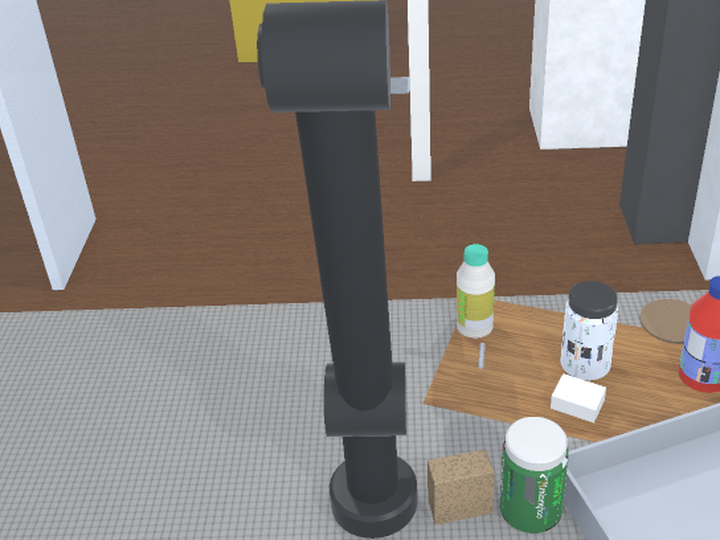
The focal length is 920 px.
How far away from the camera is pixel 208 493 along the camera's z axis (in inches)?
40.86

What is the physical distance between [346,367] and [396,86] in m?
0.45

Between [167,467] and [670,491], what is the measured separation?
56.1 cm

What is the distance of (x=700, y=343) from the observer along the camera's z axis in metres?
1.07

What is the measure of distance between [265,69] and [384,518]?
0.55 m

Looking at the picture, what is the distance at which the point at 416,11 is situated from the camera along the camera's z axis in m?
2.56

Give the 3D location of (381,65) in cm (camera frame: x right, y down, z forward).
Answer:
(1.4, -12.7, 56.5)

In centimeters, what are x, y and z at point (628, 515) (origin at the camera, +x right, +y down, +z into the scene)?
(28.4, 26.0, 97.2)

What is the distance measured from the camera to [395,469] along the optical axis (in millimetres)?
959

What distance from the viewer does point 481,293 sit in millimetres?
1162

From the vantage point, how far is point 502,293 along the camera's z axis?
8.048 ft

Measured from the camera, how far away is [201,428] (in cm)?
111.5

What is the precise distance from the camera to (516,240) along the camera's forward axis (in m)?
2.64

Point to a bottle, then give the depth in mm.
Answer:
[712,338], 1053 mm

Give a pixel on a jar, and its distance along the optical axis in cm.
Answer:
(534, 474), 90.7 cm
